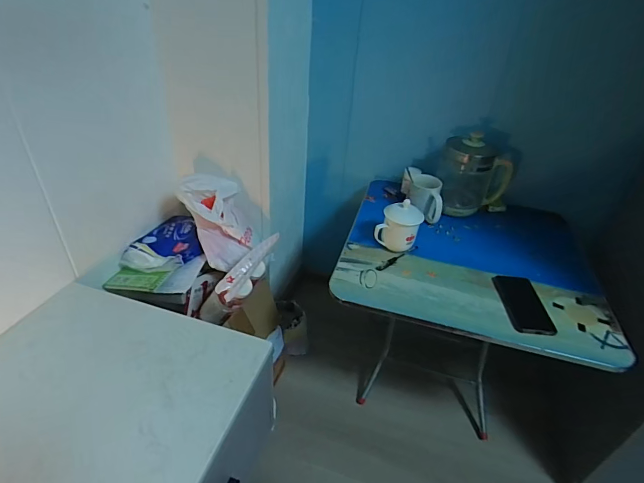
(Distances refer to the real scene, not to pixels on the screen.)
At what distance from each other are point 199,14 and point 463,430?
53.85 inches

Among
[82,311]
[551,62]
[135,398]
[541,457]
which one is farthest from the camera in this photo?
[541,457]

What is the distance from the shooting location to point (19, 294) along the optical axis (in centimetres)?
78.6

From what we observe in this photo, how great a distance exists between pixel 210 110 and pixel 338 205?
61.1cm

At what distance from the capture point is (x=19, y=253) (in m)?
0.774

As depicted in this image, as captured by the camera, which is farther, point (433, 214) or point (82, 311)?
point (433, 214)

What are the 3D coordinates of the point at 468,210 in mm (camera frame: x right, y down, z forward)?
(457, -98, 1186)

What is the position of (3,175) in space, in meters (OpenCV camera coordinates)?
(-0.600, -0.124, 0.716)

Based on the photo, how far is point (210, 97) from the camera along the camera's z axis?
3.352ft

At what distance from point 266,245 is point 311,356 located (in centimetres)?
57.6

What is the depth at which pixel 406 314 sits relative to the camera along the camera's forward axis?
79.9 centimetres

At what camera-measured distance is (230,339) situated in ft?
2.642

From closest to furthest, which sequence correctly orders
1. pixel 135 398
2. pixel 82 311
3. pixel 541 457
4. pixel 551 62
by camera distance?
1. pixel 135 398
2. pixel 82 311
3. pixel 551 62
4. pixel 541 457

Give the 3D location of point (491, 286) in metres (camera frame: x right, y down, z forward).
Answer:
(0.414, 0.109, 0.929)

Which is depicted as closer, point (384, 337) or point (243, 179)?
point (243, 179)

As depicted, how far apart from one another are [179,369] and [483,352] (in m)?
0.968

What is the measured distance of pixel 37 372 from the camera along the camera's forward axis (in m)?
0.705

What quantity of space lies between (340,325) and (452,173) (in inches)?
25.10

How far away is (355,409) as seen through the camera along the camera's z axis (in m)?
1.229

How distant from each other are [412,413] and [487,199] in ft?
2.349

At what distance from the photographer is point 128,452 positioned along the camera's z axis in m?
0.596

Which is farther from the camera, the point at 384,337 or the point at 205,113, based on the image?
the point at 384,337

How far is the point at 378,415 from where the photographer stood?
3.977ft
